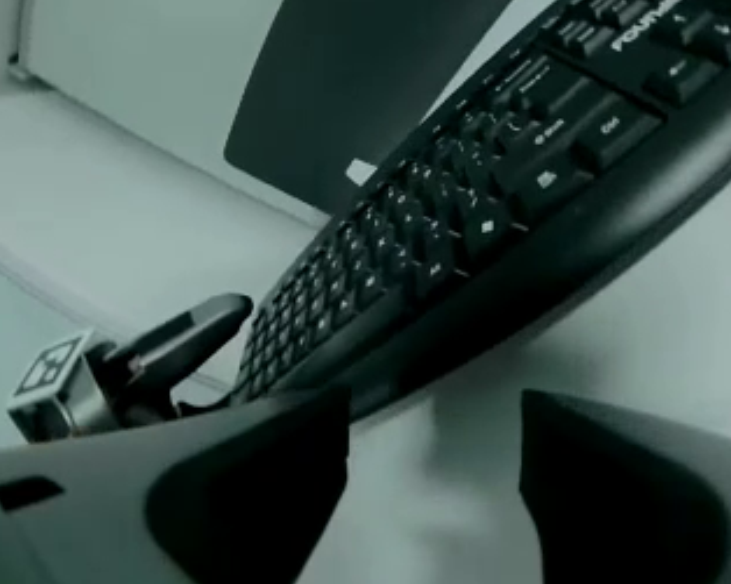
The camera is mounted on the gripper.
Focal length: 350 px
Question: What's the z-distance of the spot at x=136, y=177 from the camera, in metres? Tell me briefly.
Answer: 0.756 m from the camera.

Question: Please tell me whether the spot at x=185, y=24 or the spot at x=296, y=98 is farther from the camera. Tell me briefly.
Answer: My answer is the spot at x=185, y=24.

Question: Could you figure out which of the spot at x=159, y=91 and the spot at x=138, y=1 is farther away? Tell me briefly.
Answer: I'd go with the spot at x=159, y=91.

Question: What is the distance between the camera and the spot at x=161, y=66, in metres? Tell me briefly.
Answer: Estimated at 0.615 m.

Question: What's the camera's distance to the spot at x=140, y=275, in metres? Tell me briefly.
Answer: Roughly 0.653 m.

